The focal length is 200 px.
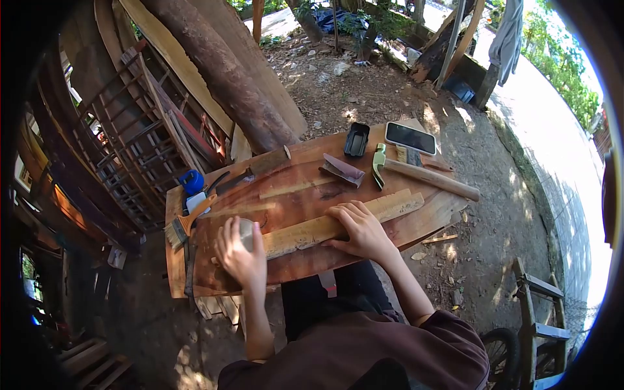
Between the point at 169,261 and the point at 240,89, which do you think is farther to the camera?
the point at 240,89

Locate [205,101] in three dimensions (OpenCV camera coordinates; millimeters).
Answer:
(-710, -625, 1039)

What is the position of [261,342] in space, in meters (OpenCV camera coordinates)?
(-0.116, 0.314, 0.336)

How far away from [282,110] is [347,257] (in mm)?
1231

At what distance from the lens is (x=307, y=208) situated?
0.44 metres

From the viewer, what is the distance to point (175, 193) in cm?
47.8

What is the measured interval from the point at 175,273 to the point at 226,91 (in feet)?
3.19

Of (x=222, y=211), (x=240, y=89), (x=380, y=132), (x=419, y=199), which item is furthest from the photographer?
(x=240, y=89)

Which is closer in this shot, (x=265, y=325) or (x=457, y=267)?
(x=265, y=325)

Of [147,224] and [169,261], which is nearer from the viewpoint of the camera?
[169,261]

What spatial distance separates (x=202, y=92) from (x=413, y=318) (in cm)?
145.4

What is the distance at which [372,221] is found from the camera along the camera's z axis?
35.6 centimetres

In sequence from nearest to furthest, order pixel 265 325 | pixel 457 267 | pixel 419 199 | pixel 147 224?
pixel 265 325, pixel 419 199, pixel 457 267, pixel 147 224

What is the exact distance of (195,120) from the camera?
4.059ft

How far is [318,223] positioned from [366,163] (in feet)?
0.65

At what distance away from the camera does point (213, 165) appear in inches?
58.72

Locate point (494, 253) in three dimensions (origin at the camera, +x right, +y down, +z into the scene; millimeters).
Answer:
(1339, 409, 982)

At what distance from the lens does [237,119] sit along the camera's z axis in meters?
1.17

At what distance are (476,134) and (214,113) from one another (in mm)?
2207

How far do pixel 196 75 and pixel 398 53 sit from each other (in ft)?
8.01

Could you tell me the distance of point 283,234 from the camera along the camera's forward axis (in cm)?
38.3

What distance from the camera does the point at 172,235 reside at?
415 millimetres

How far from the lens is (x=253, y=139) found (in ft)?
4.43
